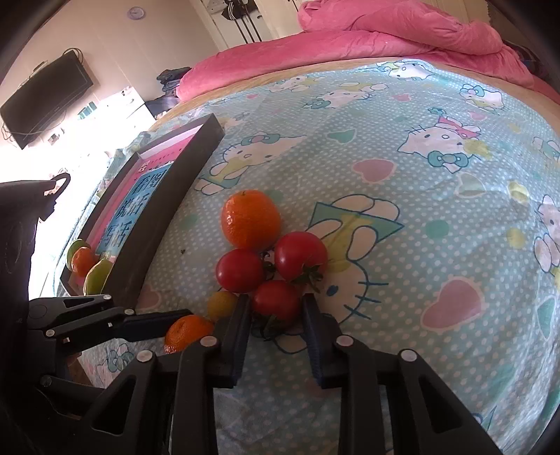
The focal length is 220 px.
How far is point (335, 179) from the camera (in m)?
0.161
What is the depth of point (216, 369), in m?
0.067
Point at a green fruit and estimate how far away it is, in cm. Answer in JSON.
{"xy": [96, 278], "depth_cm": 14.6}
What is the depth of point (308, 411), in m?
0.080
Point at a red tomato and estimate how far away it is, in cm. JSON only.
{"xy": [240, 272], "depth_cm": 12.5}
